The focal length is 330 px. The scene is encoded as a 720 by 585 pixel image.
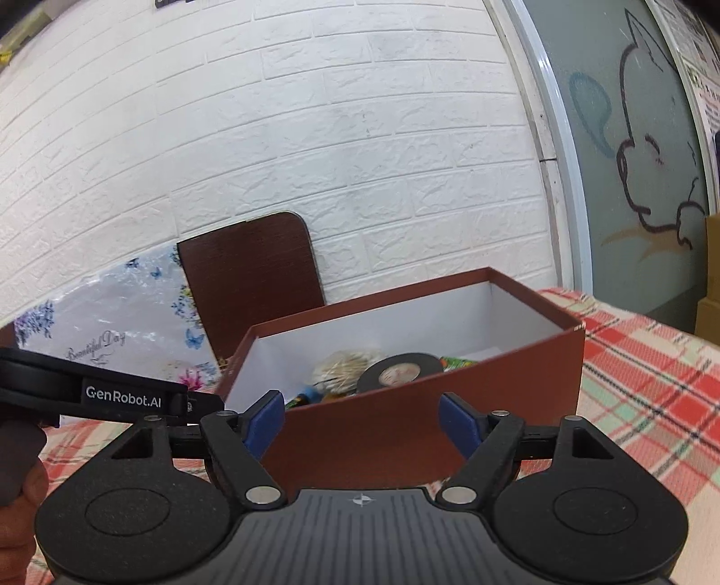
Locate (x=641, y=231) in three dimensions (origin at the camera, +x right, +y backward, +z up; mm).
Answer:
(725, -628, 232)

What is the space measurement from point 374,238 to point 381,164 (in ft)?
0.418

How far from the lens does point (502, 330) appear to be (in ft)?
1.150

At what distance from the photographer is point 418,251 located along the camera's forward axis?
56.0cm

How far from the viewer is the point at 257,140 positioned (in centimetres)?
46.4

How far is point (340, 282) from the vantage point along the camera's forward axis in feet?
1.796

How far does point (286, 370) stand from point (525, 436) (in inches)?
13.14

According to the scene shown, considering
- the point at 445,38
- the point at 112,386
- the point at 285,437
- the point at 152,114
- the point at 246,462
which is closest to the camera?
the point at 246,462

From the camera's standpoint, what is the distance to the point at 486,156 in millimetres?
538

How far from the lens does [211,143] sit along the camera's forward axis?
0.449 m

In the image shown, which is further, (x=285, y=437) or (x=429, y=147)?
(x=429, y=147)

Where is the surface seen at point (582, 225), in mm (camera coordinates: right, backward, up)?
(448, -566, 194)

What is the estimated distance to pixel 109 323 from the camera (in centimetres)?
45.9

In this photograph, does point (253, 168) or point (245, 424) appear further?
point (253, 168)

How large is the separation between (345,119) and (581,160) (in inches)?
19.83

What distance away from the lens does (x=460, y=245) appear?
570mm

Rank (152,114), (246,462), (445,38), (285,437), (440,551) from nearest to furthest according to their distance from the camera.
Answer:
(440,551)
(246,462)
(285,437)
(152,114)
(445,38)

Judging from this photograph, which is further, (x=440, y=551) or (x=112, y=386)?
(x=112, y=386)

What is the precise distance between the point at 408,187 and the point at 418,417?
1.418 feet

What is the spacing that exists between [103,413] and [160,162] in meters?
0.518

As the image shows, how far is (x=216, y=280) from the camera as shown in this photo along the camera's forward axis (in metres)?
0.487

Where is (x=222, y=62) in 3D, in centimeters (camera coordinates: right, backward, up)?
(-24.7, -41.1, 44.5)

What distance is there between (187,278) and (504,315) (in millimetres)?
458
